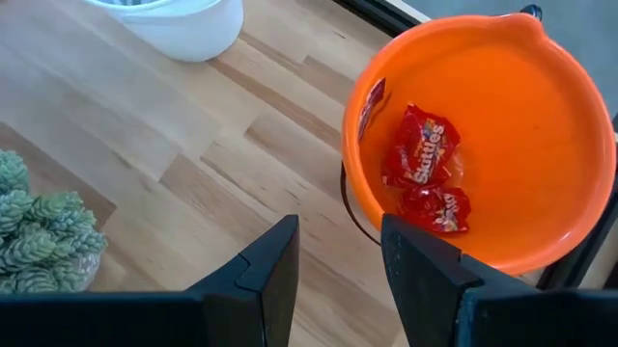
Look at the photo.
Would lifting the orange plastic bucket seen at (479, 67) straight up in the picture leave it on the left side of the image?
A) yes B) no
B
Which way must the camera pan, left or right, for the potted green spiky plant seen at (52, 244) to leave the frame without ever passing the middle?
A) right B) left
A
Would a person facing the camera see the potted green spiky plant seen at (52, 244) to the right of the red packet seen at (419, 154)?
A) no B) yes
B
